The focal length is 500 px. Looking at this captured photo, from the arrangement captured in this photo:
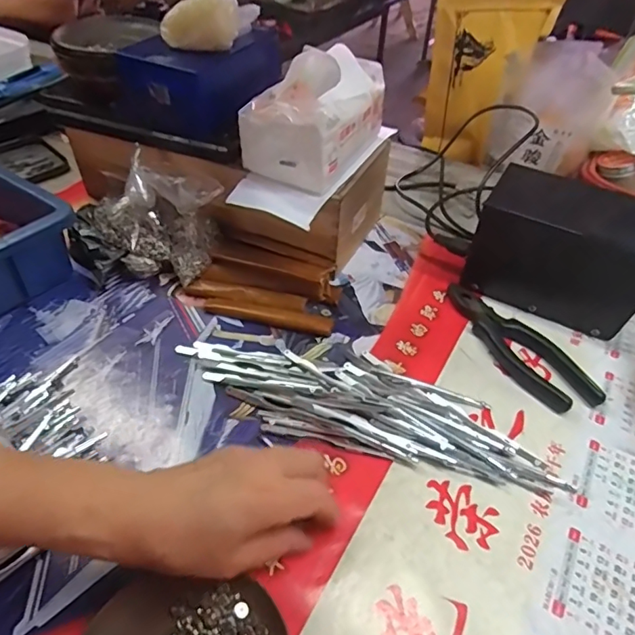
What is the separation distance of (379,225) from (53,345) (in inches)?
14.77

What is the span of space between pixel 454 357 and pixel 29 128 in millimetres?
663

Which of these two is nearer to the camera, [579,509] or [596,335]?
[579,509]

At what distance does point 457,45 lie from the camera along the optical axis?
63.5 cm

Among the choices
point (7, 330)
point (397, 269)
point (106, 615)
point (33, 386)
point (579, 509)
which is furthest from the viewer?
point (397, 269)

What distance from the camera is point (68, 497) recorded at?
260mm

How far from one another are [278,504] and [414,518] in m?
0.120

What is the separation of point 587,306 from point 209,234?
379 millimetres

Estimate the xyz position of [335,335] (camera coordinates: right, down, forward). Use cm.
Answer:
(1.7, 1.7, 47.4)

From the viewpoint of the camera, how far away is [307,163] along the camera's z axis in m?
0.445

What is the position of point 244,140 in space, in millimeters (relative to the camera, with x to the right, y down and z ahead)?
(-68, -164, 466)

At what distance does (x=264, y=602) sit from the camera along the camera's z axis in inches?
11.75

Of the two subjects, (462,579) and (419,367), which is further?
(419,367)

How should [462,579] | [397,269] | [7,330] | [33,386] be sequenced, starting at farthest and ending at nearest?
[397,269], [7,330], [33,386], [462,579]

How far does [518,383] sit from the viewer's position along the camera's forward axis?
448mm

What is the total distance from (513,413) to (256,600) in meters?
0.250

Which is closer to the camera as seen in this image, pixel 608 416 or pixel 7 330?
pixel 608 416

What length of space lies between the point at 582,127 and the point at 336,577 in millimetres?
632

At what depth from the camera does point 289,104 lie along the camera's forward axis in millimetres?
430

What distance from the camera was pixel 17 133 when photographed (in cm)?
70.4

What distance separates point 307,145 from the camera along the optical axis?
0.431 metres

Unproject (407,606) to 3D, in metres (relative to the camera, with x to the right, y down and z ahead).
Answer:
(0.056, 0.179, 0.312)

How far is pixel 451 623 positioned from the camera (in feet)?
1.006
